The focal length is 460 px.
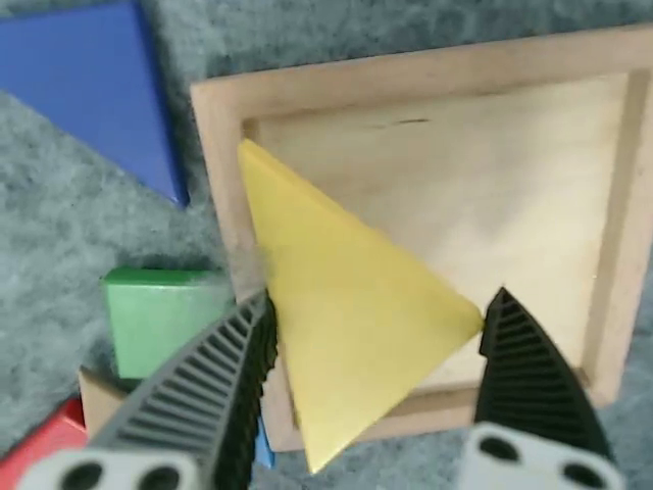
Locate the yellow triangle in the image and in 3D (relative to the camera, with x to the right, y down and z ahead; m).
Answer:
(337, 265), at (0.005, 0.006, 0.106)

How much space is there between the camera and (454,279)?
0.487 ft

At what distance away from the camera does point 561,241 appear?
0.144 metres

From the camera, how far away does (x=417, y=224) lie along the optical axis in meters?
0.140

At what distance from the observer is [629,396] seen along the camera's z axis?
17.4cm

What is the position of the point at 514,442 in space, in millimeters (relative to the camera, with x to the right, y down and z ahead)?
(31, 32, 74)

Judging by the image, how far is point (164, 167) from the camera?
0.122 metres

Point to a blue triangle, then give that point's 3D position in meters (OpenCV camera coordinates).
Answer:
(93, 83), at (-0.054, -0.038, 0.114)

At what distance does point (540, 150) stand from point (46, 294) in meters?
0.153

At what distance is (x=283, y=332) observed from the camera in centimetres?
11.8

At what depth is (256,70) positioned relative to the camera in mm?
119

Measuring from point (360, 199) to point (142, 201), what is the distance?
0.063 meters

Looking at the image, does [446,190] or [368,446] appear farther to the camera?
[368,446]

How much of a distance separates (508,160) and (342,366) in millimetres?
74

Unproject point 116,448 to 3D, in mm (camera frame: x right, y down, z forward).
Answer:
(-32, 34, 76)

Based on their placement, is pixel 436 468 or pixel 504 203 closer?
pixel 504 203

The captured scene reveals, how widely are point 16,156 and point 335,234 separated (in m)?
0.092

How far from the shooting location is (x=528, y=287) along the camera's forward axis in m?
0.151

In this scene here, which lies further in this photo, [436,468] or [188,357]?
[436,468]
